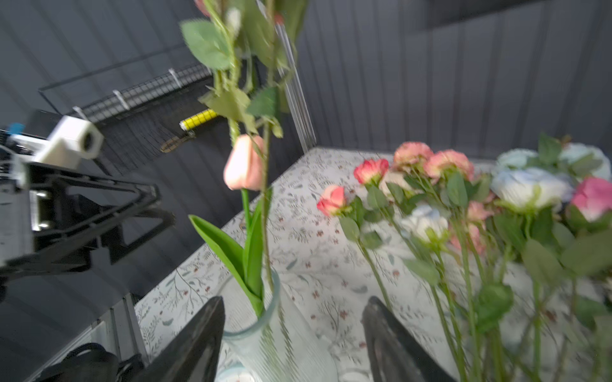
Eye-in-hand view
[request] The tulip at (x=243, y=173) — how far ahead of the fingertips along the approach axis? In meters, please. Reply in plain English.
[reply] The forward offset of the tulip at (x=243, y=173) from the gripper's fingertips along the gripper's axis is 0.089 m.
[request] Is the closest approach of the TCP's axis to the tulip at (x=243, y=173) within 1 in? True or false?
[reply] False
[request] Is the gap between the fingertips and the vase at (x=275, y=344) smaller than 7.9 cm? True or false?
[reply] False
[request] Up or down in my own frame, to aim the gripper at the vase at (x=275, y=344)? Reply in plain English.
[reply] In the tool frame, pointing straight at the vase at (x=275, y=344) requires the gripper to move down.
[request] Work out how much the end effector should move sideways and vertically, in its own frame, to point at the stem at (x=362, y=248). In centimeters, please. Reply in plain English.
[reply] To line the gripper up with the stem at (x=362, y=248) in its own frame, it should move 13.4 cm to the right and 20.1 cm down.
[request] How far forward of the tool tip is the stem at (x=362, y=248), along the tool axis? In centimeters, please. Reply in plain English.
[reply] Along where the gripper points, the separation between its tips and the stem at (x=362, y=248) is 25.7 cm.
